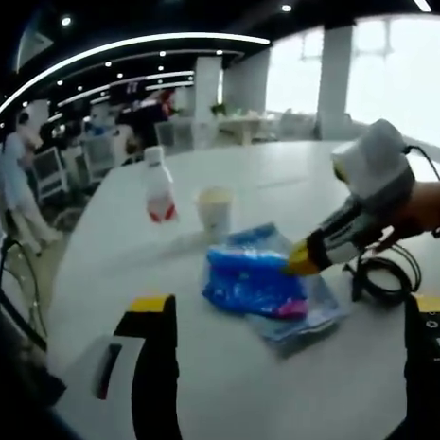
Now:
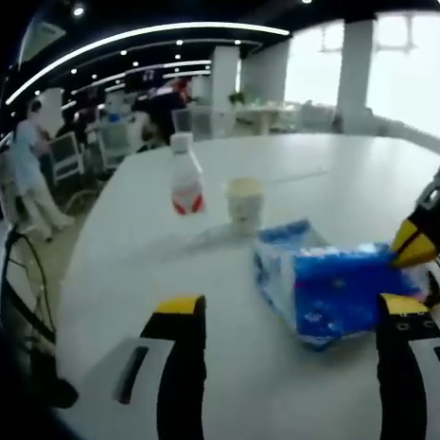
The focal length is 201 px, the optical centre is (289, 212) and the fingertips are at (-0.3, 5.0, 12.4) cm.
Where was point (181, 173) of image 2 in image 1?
[154, 184]
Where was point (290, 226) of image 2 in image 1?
[256, 230]
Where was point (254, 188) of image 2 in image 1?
[222, 197]
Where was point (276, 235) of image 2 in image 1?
[243, 239]
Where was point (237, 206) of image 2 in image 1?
[208, 214]
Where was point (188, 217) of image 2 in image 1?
[162, 224]
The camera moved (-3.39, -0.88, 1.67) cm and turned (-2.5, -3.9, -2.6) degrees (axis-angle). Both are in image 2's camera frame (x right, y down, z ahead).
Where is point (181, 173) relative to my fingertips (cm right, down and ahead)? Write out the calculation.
Same point in image 1: (154, 184)
Lens distortion: too large to triangulate
Depth by eye ~ 23.7 cm
Right of the camera ~ -14.4 cm
Down from the camera ~ -5.2 cm
From the fingertips = (right, down, depth) - fingertips = (-14.4, -5.2, 23.7) - (-0.3, 5.0, 12.4) = (-14.1, -10.2, 11.3) cm
Would the fingertips close on that exact spot? no
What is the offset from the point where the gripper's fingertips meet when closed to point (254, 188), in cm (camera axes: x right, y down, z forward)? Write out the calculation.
Same point in image 1: (222, 197)
Lens distortion: too large to triangulate
Depth by eye ~ 32.3 cm
Right of the camera = (x - centre x) * depth / focal length = (254 - 289) * 32.3 / 201 = -5.6 cm
Down from the camera = (y - centre y) * depth / focal length = (188 - 212) * 32.3 / 201 = -3.9 cm
From the fingertips = (right, down, depth) - fingertips = (-5.6, -3.9, 32.3) - (-0.3, 5.0, 12.4) = (-5.3, -8.9, 19.9) cm
Would the fingertips close on that exact spot? no
